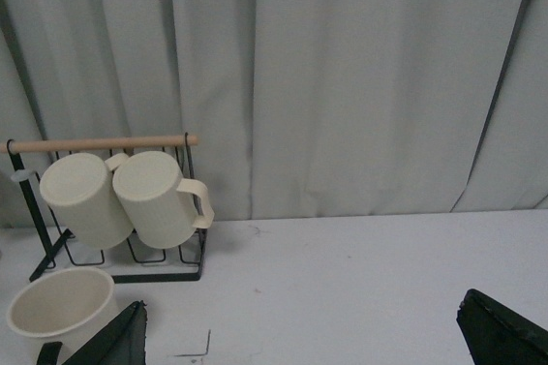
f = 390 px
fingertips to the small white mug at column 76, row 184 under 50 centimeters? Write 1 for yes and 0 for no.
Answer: 1
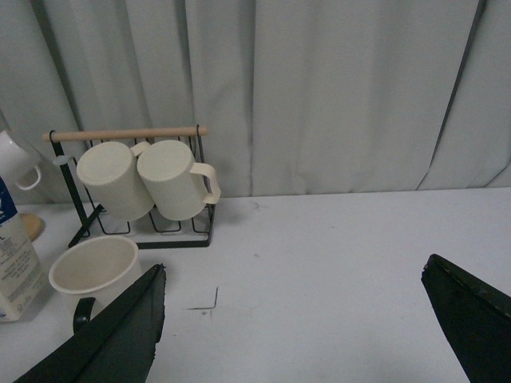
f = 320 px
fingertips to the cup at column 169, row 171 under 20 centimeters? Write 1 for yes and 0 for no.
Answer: 0
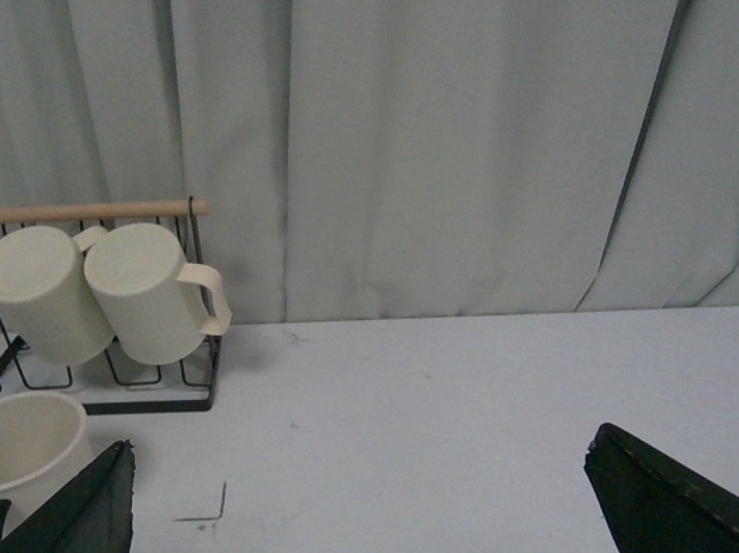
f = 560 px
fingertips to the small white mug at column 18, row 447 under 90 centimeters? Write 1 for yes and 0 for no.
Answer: 1
